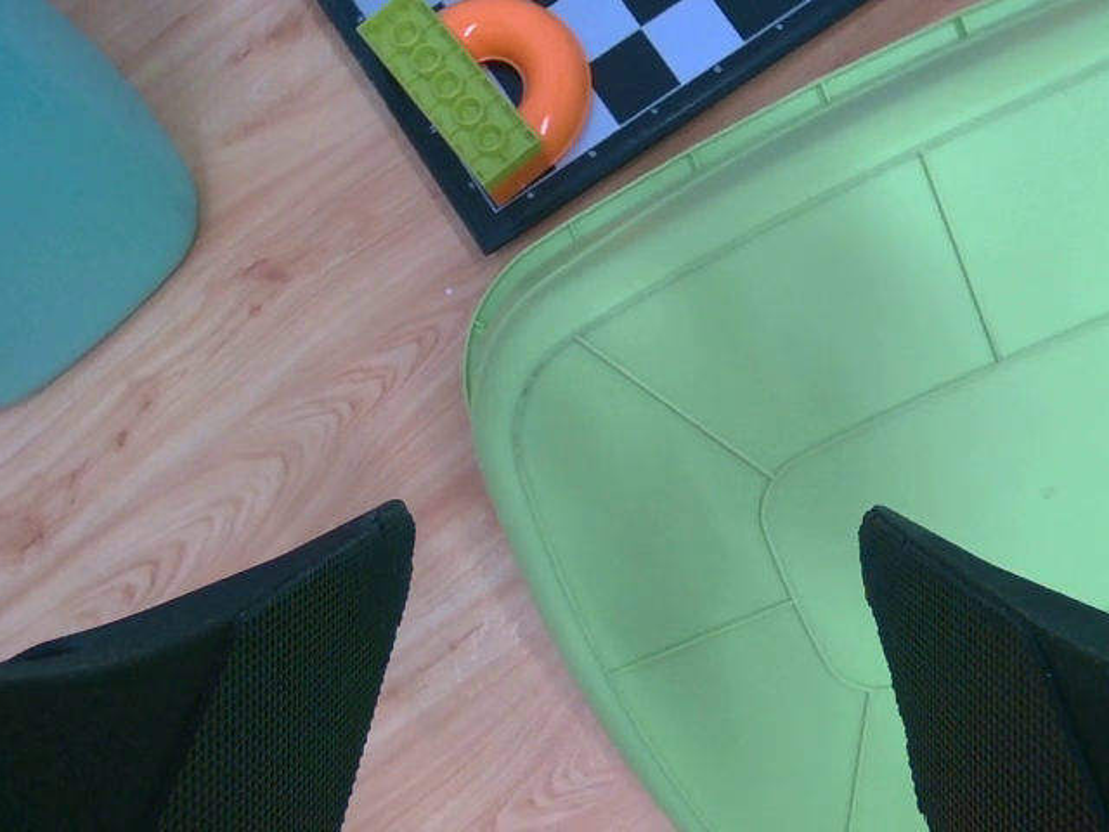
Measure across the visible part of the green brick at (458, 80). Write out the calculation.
Physical size ≈ 3.3 cm
Opposite edges: (421, 111), (479, 64)
Apparent size = √((479 - 421)² + (111 - 64)²) = 75 px
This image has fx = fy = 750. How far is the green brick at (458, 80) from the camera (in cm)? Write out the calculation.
Distance from the camera = focal length × physical size / apparent size = 750 × 3.3 / 75 = 33.0 cm
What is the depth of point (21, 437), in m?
0.387
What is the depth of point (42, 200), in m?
0.300
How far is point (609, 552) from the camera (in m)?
0.232
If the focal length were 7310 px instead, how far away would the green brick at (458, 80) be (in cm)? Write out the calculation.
Distance from the camera = focal length × physical size / apparent size = 7310 × 3.3 / 75 = 321.6 cm
